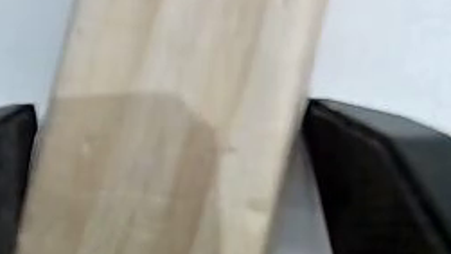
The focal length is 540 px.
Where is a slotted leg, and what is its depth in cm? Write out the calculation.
Pixel: (196, 54)
Edge pixels: (64, 45), (304, 101)
Size in pixels = √((304 − 64)² + (101 − 45)²) = 246 px
Physical size ≈ 4.0 cm
Distance from the camera = focal length × physical size ÷ size in pixels = 540 × 4.0 ÷ 246 = 8.8 cm
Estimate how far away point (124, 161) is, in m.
0.088
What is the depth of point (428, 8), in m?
0.099
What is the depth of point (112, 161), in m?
0.088
